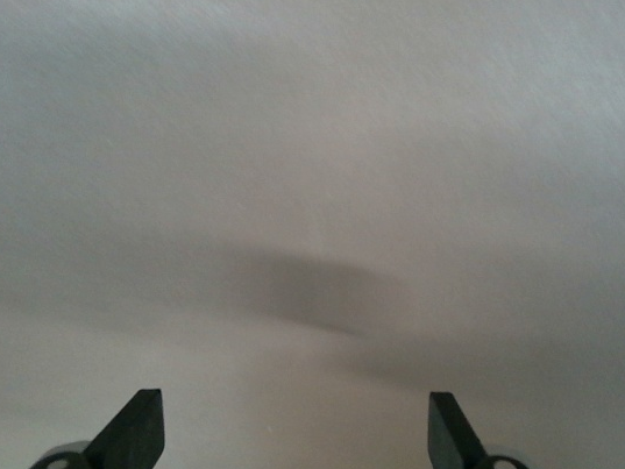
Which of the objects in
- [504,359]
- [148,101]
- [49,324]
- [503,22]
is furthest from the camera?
[49,324]

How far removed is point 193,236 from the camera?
0.211 meters

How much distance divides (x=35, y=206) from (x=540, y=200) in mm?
229

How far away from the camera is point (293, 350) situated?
0.741ft

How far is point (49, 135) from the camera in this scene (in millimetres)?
203

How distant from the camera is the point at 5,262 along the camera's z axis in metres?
0.229

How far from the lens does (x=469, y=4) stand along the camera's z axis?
166 mm

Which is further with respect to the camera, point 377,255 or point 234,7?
point 377,255

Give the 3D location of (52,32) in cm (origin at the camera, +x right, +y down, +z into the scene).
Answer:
(-10.6, -8.3, 18.8)

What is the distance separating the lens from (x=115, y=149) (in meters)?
0.202

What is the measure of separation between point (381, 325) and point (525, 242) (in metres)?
0.075

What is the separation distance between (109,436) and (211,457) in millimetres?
158

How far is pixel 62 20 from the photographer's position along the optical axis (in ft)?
0.611

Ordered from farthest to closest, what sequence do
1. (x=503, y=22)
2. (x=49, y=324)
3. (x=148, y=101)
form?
(x=49, y=324)
(x=148, y=101)
(x=503, y=22)

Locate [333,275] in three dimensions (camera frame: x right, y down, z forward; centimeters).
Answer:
(1.0, 1.9, 20.9)

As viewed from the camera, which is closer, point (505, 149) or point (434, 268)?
point (505, 149)

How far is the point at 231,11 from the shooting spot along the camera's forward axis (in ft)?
0.581

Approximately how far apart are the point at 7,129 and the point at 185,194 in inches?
3.33

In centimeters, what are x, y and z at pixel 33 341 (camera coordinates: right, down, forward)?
(-15.1, 5.8, 24.4)

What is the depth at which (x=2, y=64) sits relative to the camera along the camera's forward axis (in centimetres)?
19.5

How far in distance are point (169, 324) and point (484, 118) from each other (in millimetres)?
176

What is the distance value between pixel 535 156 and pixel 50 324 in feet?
0.816

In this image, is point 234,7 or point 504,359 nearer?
point 234,7
